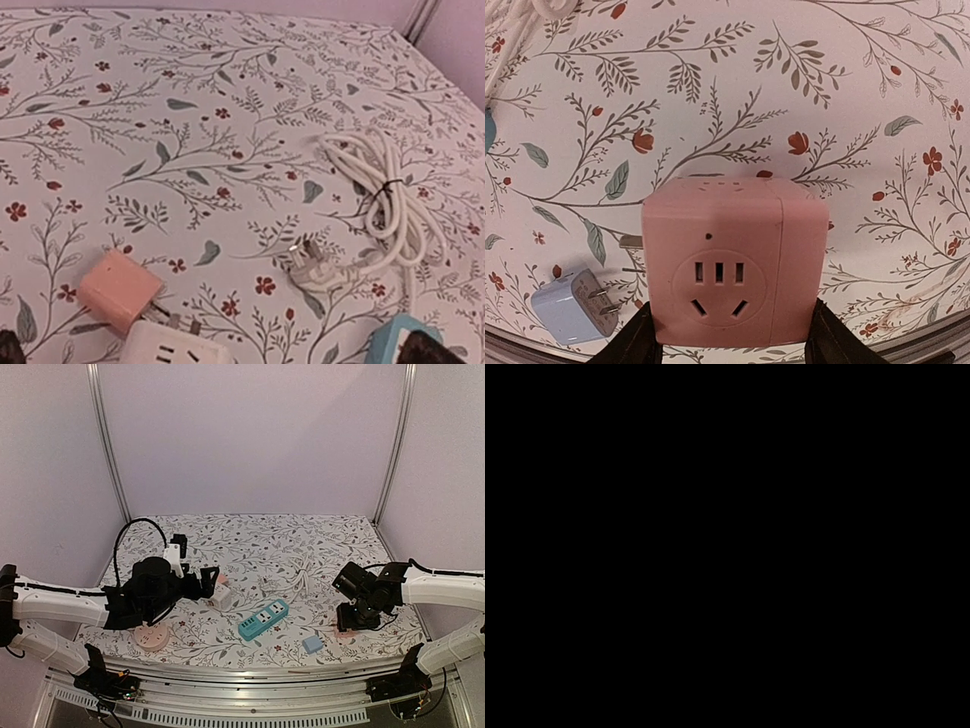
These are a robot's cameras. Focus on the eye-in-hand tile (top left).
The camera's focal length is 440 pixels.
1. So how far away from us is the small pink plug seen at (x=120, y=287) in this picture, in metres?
Around 0.264m.
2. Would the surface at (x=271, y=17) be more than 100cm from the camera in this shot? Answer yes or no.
No.
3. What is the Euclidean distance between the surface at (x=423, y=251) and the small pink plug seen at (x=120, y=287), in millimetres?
Around 259mm.
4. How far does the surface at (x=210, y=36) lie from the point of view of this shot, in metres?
Around 0.563m.
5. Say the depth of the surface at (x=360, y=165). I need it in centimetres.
Around 42.6cm.
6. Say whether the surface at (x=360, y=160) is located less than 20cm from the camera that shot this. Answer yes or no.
No.
